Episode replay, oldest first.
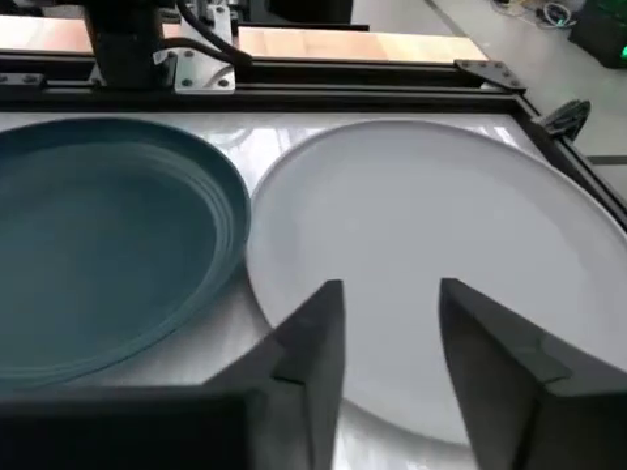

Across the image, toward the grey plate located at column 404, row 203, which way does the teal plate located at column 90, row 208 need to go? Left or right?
right
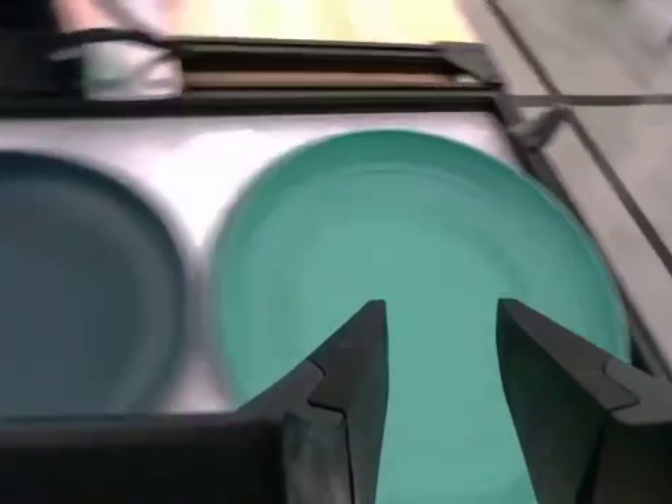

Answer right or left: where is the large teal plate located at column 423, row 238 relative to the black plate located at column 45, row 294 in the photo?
right
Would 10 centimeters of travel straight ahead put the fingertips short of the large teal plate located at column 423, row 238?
yes
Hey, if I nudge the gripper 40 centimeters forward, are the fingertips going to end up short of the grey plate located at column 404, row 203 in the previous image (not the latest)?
no
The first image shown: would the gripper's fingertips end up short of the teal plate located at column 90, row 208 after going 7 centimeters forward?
yes
